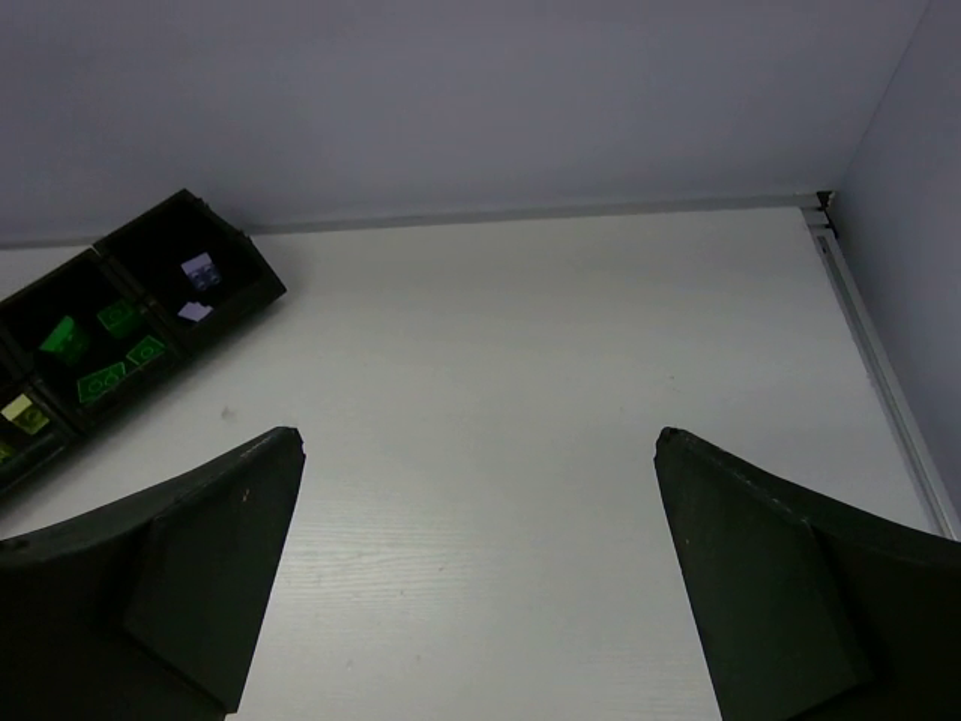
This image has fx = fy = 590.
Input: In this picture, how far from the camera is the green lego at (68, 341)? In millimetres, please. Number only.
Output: 625
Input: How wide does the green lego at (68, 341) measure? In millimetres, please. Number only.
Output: 36
